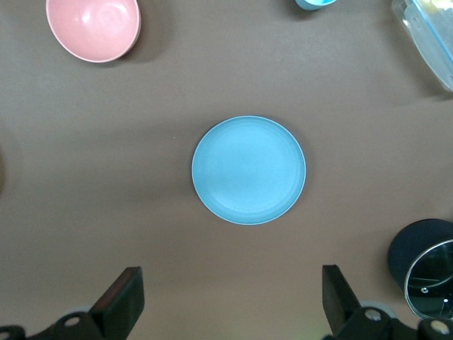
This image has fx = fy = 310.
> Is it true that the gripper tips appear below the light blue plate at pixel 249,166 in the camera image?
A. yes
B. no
A
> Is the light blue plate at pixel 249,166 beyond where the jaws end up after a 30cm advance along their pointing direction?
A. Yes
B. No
A
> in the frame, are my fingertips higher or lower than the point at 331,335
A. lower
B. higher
B
